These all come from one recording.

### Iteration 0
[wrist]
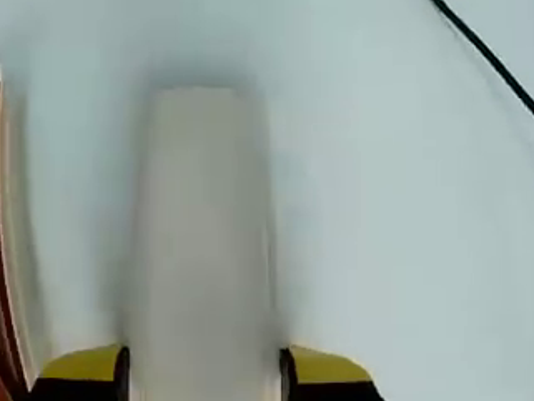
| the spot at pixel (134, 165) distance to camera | 13.9 cm |

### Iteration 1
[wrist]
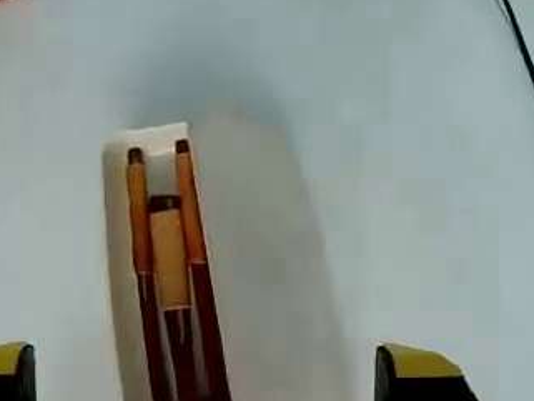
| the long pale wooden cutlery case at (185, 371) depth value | 12.8 cm |
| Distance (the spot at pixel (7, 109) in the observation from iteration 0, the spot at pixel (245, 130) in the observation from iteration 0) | 12.0 cm |

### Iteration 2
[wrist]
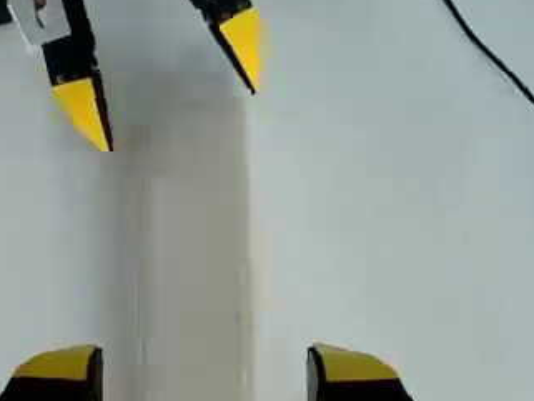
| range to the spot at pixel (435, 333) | 19.1 cm |
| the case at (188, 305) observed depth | 17.9 cm |
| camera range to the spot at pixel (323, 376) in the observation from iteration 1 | 14.8 cm |
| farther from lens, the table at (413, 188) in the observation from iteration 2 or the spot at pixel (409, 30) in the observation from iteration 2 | The spot at pixel (409, 30) in the observation from iteration 2 |
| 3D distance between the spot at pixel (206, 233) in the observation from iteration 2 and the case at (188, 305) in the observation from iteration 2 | 4.2 cm |
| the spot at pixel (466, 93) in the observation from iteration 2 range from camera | 27.3 cm |
